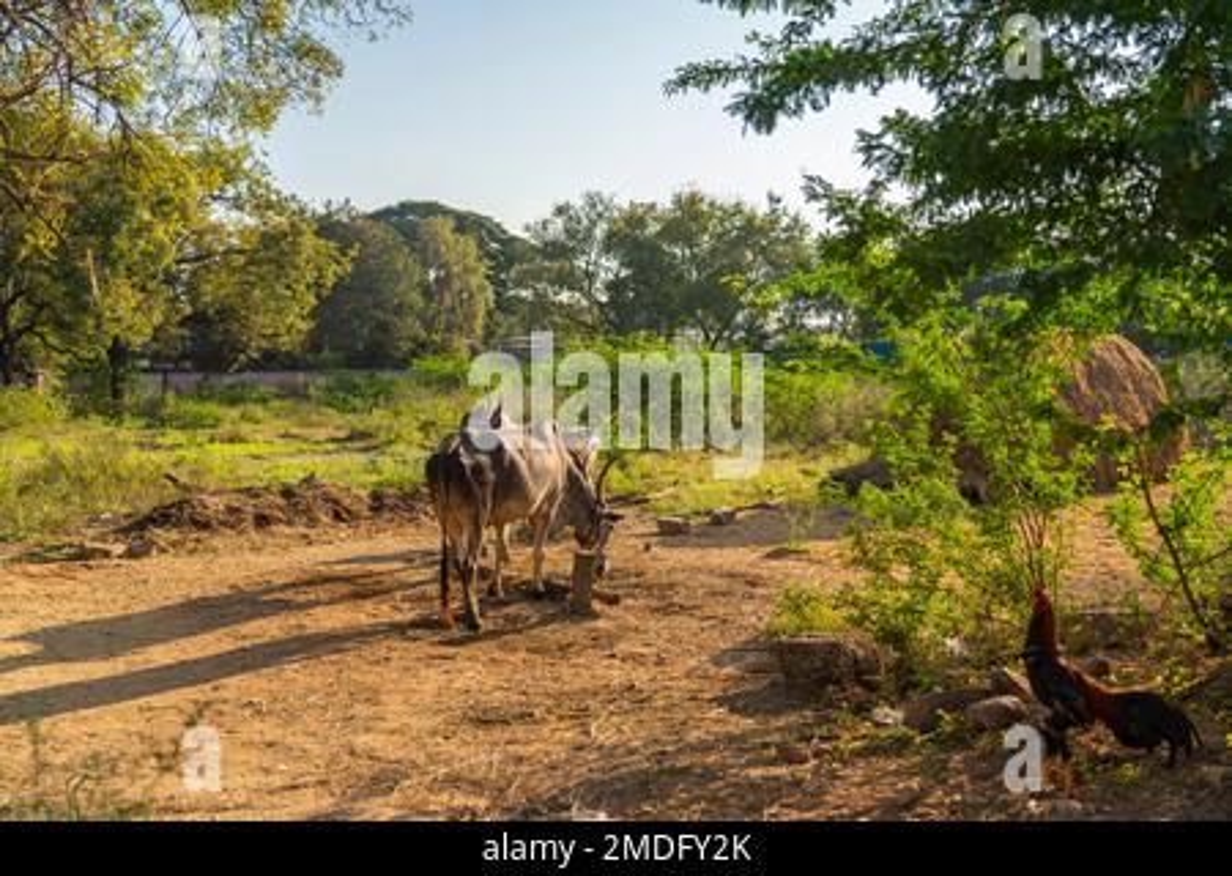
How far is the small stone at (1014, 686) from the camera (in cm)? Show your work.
Endpoints: (988, 679), (1031, 690)
Real span ≈ 22.7 cm
Span in pixels = sqrt((1031 - 988)^2 + (690 - 679)^2) = 44 px
Focal length ≈ 1160 px
Depth = focal length * real span / span in pixels = 1160 * 22.7 / 44 = 598.5 cm
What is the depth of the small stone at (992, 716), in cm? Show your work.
Endpoints: (966, 721), (1026, 705)
Real span ≈ 29.9 cm
Span in pixels = sqrt((1026 - 966)^2 + (721 - 705)^2) = 62 px
Depth = focal length * real span / span in pixels = 1160 * 29.9 / 62 = 559.4 cm
